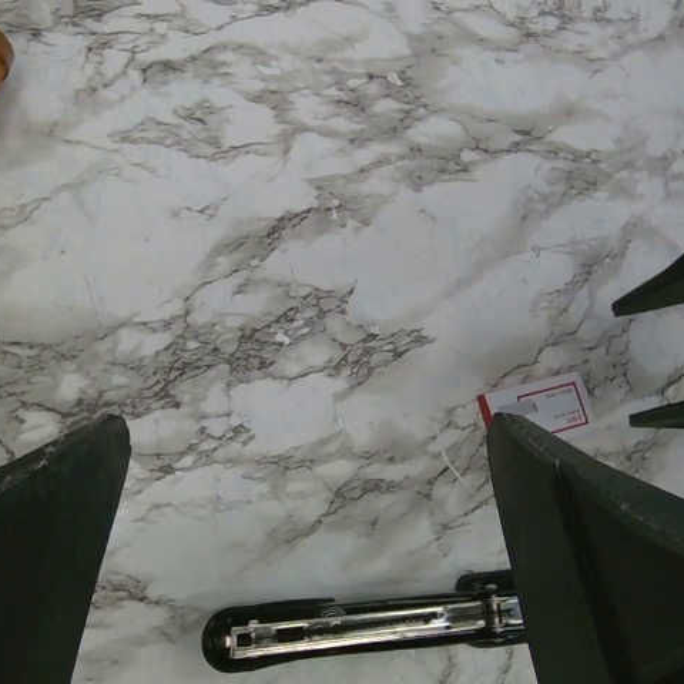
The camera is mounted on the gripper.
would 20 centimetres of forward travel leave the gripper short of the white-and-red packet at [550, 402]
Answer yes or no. no
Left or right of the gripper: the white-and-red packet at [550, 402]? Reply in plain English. To line up with the white-and-red packet at [550, 402], the gripper must shift right.
